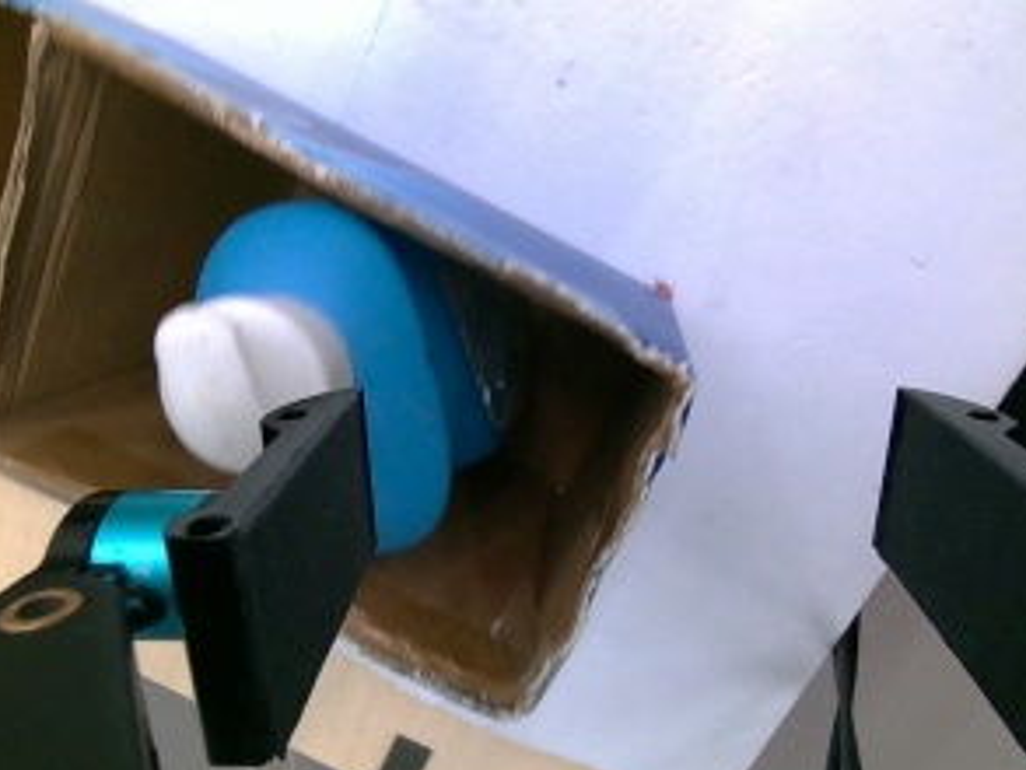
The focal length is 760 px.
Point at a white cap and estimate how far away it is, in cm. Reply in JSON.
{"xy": [246, 351], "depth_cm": 14.3}
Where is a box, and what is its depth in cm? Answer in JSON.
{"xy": [82, 148], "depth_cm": 17.8}
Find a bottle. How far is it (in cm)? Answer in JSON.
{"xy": [316, 316], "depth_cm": 15.3}
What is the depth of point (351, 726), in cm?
38.6
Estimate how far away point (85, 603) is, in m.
0.07
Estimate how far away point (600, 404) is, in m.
0.32
